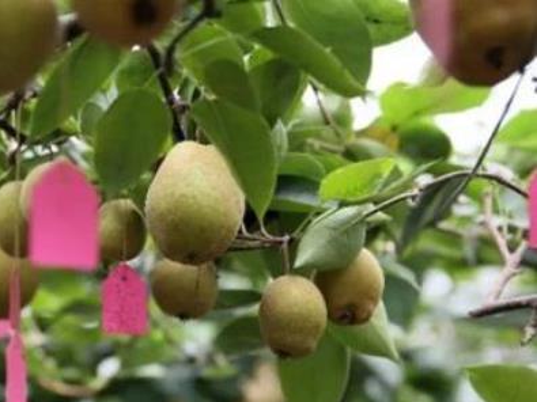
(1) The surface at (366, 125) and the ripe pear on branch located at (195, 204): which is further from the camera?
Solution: surface at (366, 125)
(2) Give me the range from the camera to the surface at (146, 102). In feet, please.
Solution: 4.5
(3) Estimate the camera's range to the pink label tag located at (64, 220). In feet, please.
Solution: 4.0
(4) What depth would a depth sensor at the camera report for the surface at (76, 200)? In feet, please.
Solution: 4.0
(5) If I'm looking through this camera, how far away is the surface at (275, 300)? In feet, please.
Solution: 4.7
